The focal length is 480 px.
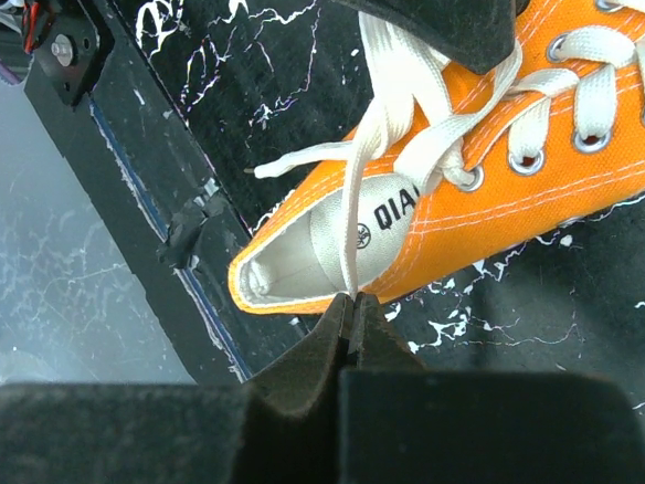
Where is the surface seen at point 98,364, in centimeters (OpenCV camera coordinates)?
(-19.0, 10.5, 43.4)

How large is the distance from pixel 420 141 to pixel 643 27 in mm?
62

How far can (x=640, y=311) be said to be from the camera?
163 mm

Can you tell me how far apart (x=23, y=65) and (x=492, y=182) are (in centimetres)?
39.0

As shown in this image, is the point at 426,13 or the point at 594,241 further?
the point at 594,241

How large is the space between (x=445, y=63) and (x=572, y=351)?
0.416ft

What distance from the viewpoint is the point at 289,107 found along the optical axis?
0.790 feet

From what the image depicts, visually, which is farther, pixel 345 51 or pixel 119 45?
pixel 119 45

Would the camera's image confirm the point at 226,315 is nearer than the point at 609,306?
No

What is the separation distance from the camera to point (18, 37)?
0.38 meters

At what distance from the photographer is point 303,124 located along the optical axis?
0.24m

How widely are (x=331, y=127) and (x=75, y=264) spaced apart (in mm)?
286

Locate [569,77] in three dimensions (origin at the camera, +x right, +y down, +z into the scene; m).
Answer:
(0.063, -0.042, 0.115)

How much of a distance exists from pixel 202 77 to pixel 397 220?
17.5 cm

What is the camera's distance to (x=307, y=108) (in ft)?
0.77

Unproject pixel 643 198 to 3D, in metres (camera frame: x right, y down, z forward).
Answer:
(0.112, -0.015, 0.154)

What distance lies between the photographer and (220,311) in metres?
0.31

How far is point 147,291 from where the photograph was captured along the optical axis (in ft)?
1.17

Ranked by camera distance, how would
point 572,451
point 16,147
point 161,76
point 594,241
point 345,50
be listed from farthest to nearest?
1. point 16,147
2. point 161,76
3. point 345,50
4. point 594,241
5. point 572,451

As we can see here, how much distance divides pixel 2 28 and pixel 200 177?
0.23 metres

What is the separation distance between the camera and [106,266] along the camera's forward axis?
15.09 inches

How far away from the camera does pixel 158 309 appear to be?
353 millimetres

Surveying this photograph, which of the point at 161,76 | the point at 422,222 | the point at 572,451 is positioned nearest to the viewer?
the point at 572,451
